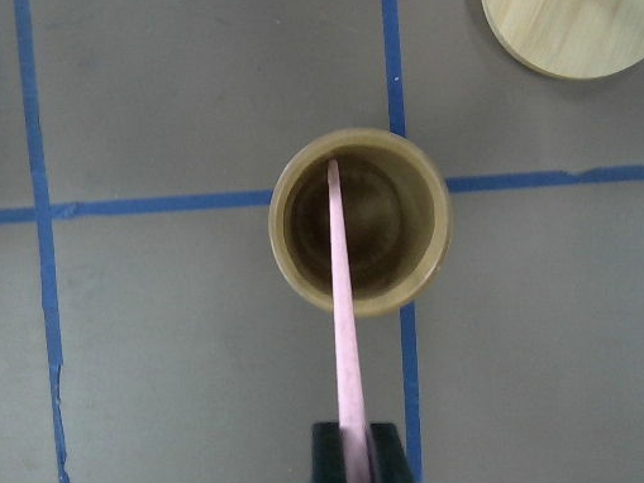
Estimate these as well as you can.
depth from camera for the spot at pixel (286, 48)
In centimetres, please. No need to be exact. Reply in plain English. From the viewpoint of this photo, the spot at pixel (286, 48) is 38 centimetres away.
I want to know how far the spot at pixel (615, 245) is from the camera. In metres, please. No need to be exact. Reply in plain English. Looking through the camera, the spot at pixel (615, 245) is about 0.39 metres away.
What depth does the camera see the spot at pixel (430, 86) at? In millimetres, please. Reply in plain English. The camera is separated from the spot at pixel (430, 86) by 381 millimetres.
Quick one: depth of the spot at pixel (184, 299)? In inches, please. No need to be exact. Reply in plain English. In camera coordinates, the spot at pixel (184, 299) has a depth of 15 inches.
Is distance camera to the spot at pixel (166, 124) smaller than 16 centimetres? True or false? false
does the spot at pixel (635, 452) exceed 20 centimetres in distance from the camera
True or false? true
